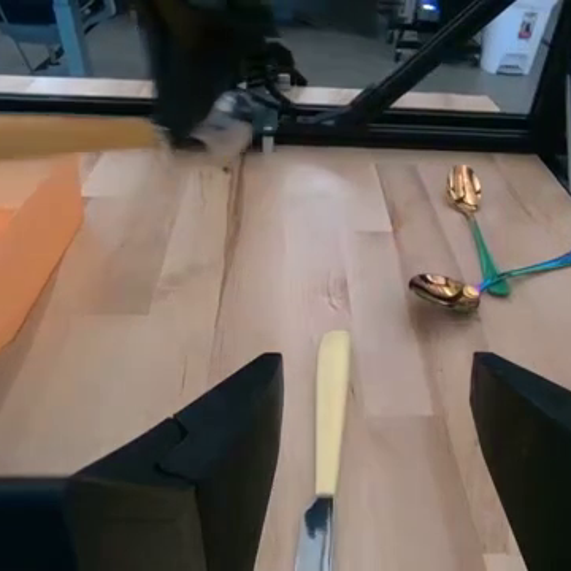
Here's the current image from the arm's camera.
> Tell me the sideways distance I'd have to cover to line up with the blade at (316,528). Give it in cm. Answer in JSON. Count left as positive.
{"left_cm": 2}
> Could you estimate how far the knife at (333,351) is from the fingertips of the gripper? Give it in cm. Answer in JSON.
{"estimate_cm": 21}
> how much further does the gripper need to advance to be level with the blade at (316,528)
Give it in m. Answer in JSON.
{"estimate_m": 0.09}
